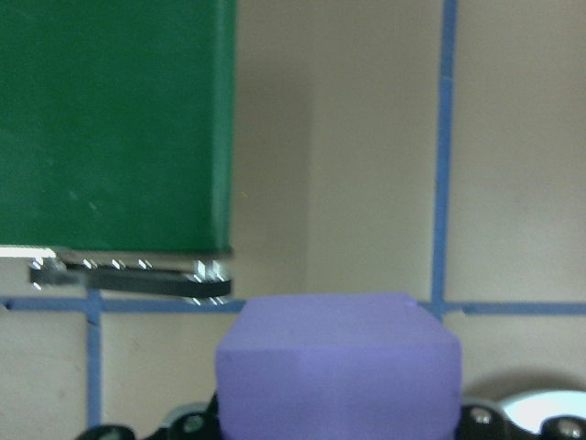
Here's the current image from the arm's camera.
depth order point (176,302) vs point (244,366) - farther = point (176,302)
point (273,236) depth value = 29.6 cm
range to point (499,295) = 31.0 cm
line length point (273,236) to point (244,366) = 19.5 cm
